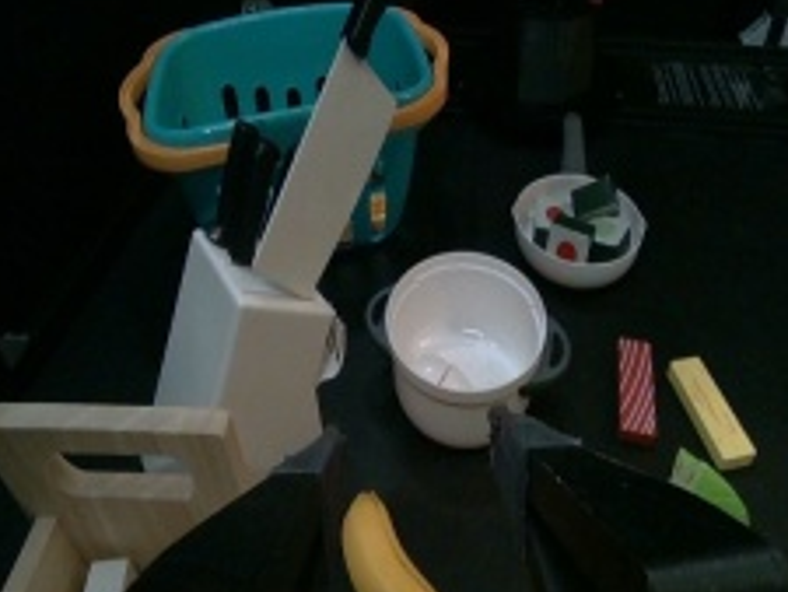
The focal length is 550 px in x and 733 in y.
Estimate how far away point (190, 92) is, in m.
0.513
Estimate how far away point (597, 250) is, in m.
0.468
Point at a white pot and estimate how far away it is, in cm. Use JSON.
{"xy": [467, 334], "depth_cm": 43.1}
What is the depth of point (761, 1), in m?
0.706
